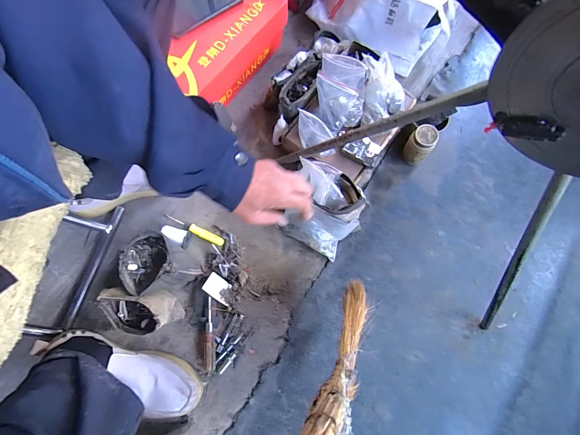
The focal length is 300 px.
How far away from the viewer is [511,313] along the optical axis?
57.5 centimetres

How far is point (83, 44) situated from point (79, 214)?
16.01 inches

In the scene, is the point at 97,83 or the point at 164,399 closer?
the point at 97,83

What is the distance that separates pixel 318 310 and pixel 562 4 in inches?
20.06

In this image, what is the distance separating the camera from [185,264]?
53.5 centimetres

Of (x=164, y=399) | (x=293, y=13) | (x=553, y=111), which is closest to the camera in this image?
(x=553, y=111)

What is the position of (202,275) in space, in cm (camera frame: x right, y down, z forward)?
(-16.5, 10.9, 56.7)

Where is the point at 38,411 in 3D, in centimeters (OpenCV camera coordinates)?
(-28.1, 21.7, 33.7)

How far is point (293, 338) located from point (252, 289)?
118 millimetres

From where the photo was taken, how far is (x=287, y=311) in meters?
0.576

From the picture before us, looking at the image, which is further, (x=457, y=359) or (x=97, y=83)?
(x=457, y=359)

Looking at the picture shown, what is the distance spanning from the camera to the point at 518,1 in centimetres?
22.3

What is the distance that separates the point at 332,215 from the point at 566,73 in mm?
338

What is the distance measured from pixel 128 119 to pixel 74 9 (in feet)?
0.292

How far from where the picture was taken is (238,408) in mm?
535

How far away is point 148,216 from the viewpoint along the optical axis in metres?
0.593

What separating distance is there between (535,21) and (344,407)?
363 millimetres

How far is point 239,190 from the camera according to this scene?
40.2 centimetres

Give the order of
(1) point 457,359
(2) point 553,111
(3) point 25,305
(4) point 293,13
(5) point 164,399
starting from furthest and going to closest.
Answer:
(4) point 293,13, (1) point 457,359, (5) point 164,399, (3) point 25,305, (2) point 553,111

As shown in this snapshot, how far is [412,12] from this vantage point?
1.909 feet

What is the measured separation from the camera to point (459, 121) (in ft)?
2.168

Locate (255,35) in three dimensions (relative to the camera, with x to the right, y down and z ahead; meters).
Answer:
(-0.065, -0.343, 0.568)

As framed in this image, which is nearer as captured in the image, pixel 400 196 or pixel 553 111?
pixel 553 111
